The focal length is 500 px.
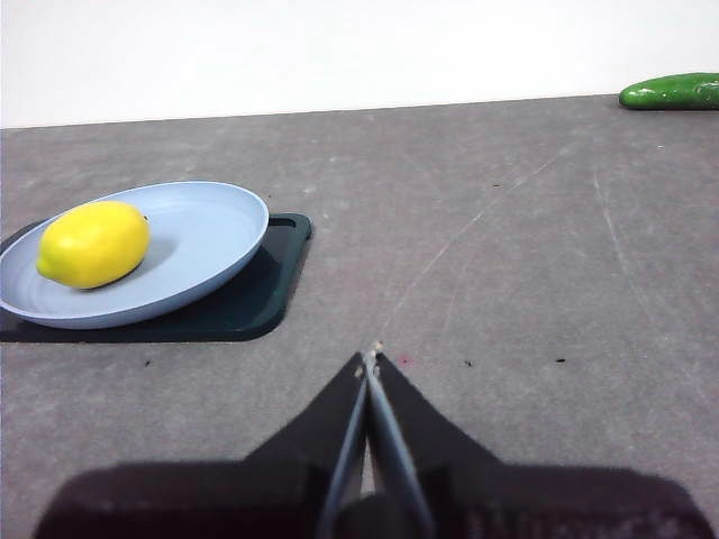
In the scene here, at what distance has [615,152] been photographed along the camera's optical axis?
1.804ft

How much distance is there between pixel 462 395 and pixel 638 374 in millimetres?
99

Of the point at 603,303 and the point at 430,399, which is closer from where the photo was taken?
the point at 430,399

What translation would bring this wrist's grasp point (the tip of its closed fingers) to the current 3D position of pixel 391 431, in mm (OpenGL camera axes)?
(3, 0, 31)

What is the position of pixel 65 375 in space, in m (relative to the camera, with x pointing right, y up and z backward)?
(-0.187, -0.067, -0.314)

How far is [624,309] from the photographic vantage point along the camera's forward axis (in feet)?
1.082

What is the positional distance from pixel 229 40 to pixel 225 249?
1.455 ft

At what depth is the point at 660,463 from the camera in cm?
23.7

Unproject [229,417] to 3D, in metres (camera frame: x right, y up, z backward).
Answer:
(-0.076, -0.082, -0.278)

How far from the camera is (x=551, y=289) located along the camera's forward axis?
0.353 metres

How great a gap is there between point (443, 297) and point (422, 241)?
3.05 inches

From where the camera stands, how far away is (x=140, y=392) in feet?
0.977

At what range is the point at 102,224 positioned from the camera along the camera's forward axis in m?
0.355

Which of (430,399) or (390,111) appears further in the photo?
(390,111)

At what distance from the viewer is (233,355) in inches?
12.58

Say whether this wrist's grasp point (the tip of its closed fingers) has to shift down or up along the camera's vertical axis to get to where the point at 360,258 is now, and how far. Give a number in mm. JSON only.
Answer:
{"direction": "up", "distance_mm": 37}

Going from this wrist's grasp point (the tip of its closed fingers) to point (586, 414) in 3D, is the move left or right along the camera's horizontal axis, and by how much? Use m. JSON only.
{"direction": "right", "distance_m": 0.112}

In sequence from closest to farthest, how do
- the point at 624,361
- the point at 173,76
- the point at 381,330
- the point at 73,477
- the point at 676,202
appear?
1. the point at 73,477
2. the point at 624,361
3. the point at 381,330
4. the point at 676,202
5. the point at 173,76

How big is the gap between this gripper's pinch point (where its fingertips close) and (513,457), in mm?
153

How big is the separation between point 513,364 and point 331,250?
181 millimetres

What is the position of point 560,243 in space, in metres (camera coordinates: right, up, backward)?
(0.152, 0.020, -0.402)

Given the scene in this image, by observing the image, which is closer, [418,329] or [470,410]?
[470,410]

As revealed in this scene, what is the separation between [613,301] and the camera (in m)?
0.337

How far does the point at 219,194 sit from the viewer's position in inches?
17.96

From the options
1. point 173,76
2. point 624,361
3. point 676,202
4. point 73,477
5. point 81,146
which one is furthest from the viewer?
point 173,76

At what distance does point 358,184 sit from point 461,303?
22.3 centimetres

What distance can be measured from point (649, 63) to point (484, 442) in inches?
26.47
